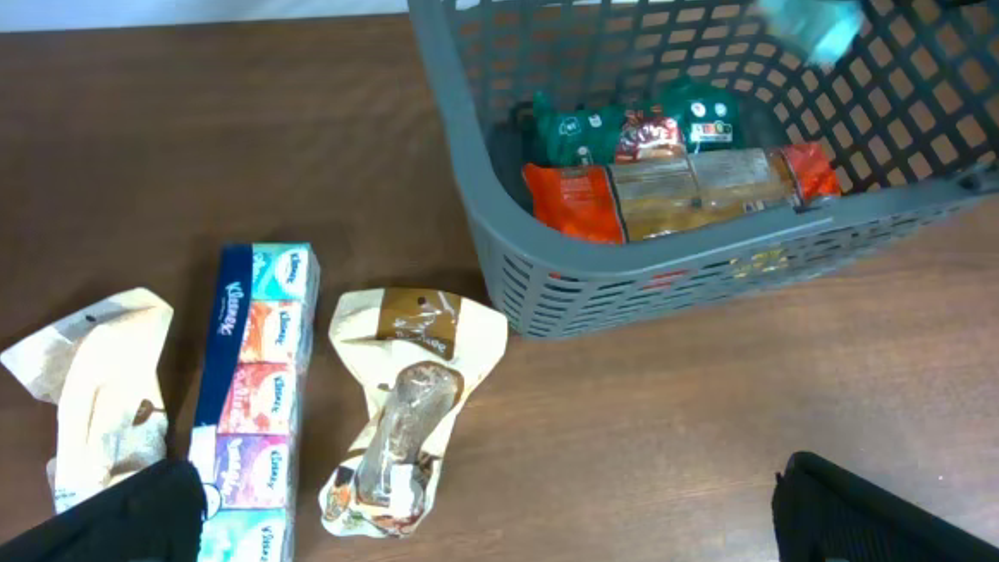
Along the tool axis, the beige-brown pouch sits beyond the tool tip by 29.2 cm.
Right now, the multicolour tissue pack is 38.7 cm from the gripper tips.
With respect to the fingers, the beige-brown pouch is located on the left.
